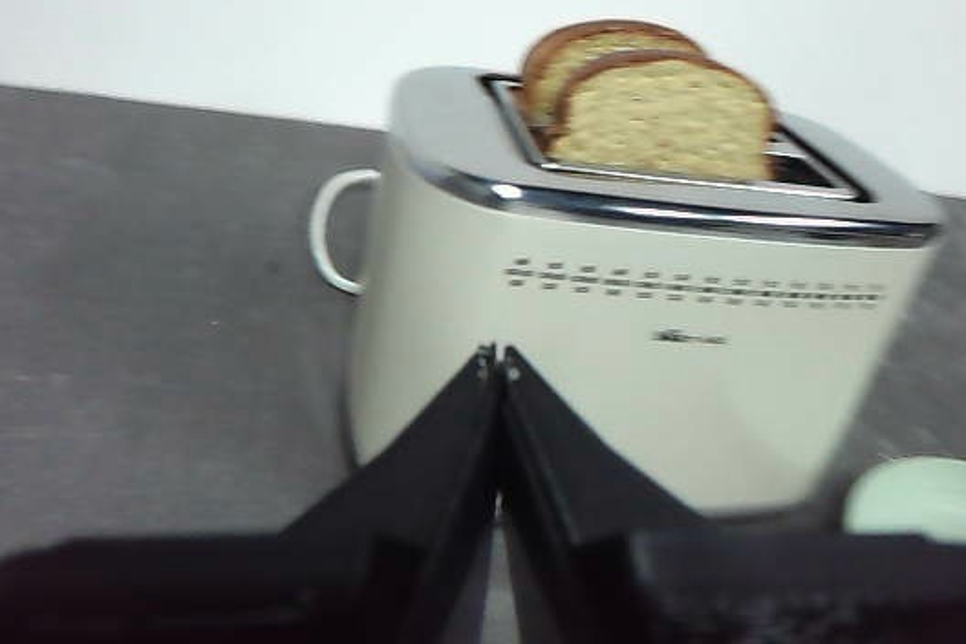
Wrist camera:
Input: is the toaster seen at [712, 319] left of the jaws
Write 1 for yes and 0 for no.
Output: 0
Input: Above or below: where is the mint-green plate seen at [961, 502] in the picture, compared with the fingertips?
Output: The mint-green plate seen at [961, 502] appears below the fingertips in the picture.
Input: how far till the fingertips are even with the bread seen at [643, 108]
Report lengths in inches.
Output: 9.1 inches.
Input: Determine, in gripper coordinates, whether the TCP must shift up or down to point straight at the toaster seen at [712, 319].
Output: Go down.
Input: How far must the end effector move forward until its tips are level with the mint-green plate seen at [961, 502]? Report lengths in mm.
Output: That'd be 254 millimetres.
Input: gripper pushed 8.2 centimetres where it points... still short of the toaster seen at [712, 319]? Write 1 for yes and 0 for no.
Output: 1
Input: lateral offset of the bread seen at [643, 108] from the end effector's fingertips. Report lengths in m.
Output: From here, 0.063 metres to the right.
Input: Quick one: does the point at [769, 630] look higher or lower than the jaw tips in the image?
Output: The point at [769, 630] is lower in the image.
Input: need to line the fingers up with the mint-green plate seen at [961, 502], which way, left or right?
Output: Pretty sure it's right.
